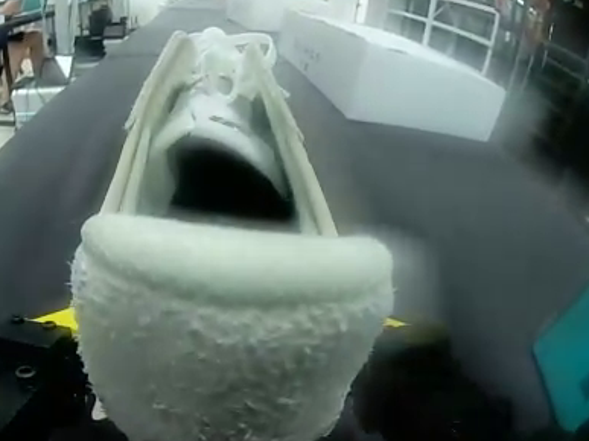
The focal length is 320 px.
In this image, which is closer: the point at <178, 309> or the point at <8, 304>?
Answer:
The point at <178, 309>
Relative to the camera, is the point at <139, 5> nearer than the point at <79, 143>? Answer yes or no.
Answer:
No
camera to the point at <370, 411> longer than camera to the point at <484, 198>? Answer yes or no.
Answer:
No
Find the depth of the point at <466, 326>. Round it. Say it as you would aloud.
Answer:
Seventeen centimetres
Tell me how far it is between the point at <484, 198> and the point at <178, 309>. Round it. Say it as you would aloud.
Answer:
Thirty-five centimetres
